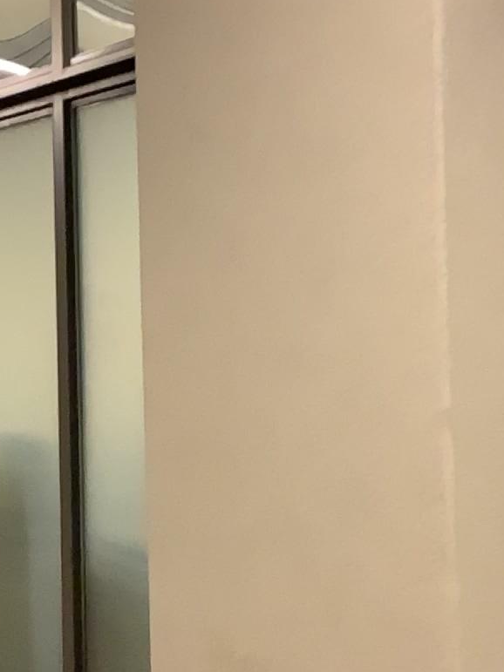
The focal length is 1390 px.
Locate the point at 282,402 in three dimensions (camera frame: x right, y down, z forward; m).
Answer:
(0.05, 0.11, 2.41)

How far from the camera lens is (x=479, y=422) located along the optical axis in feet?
7.16

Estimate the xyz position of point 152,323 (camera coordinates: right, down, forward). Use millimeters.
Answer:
(-193, -24, 2695)

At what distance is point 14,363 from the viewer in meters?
3.89

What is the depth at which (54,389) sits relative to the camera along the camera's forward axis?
363 centimetres

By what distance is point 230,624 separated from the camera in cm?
254

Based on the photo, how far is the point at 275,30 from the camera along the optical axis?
2390 millimetres

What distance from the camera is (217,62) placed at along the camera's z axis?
2532 mm

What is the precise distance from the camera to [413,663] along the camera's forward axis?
2.21m

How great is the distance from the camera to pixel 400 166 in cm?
220

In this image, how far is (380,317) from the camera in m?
2.24
